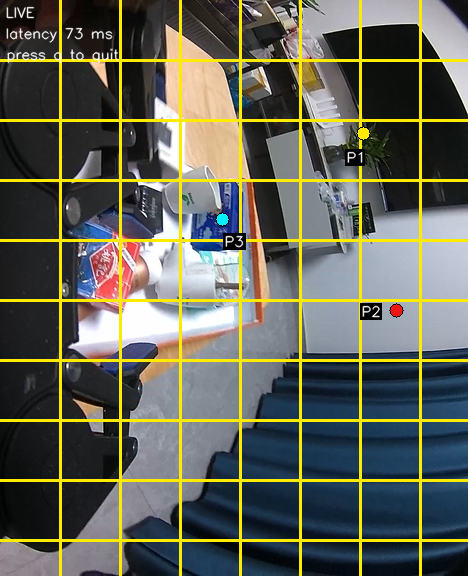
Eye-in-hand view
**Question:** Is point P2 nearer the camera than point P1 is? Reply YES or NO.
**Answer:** NO.

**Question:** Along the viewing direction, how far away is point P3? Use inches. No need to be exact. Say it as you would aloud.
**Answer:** Twelve inches.

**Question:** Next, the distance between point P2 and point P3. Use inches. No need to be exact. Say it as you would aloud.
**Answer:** Sixty inches.

